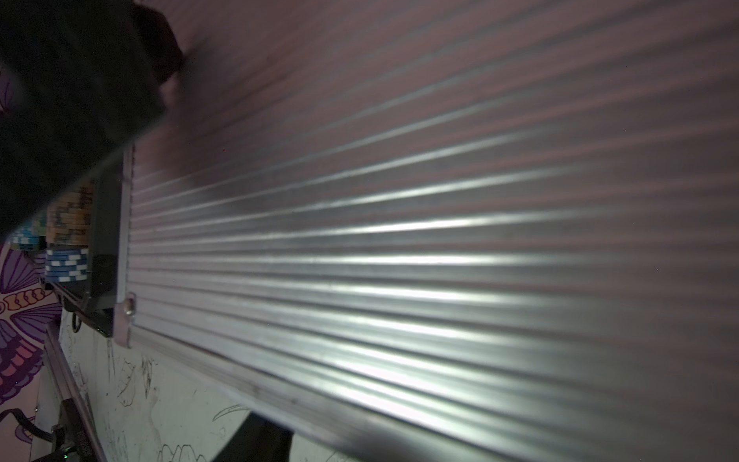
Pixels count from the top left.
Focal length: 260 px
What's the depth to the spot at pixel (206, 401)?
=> about 7.3 in
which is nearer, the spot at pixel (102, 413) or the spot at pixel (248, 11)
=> the spot at pixel (248, 11)
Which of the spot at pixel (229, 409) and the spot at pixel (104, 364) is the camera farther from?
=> the spot at pixel (104, 364)
